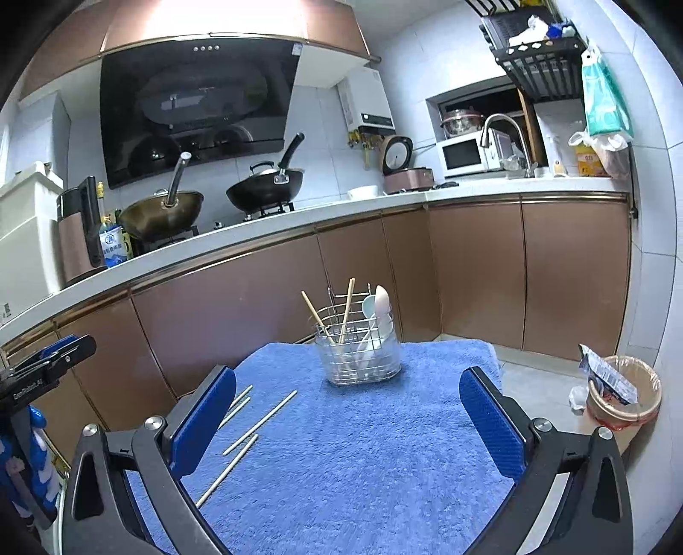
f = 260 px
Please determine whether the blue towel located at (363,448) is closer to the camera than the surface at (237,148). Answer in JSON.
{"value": true}
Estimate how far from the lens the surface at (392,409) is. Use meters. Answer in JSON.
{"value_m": 0.379}
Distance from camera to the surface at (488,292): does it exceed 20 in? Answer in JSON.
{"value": true}
